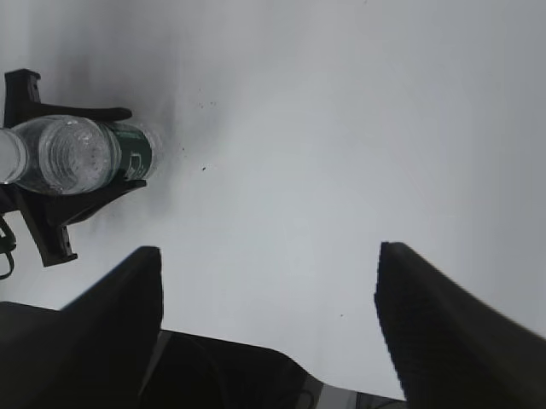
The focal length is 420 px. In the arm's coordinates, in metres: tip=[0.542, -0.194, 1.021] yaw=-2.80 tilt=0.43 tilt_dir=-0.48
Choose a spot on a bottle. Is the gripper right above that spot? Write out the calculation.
Bottle: pixel (54, 155)
Spot straight below the gripper: (350, 187)
Error right in the image ≈ -0.176 m
Error up in the image ≈ 0.031 m
Image right, in the arm's axes = (cos(yaw), sin(yaw)) = (cos(-2.80), sin(-2.80)) = (-0.942, -0.335)
Image up, in the arm's axes = (-sin(yaw), cos(yaw)) = (0.335, -0.942)
Move = error right × image right + error up × image up = -0.176 × (-0.942, -0.335) + 0.031 × (0.335, -0.942) = (0.176, 0.030) m
New position = tip + move = (0.542, -0.194) + (0.176, 0.030) = (0.718, -0.164) m
Distance to move = √(0.176² + 0.030²) = 0.179 m
Lined up (within 0.02 m)? 0.179 ≥ 0.02, so no
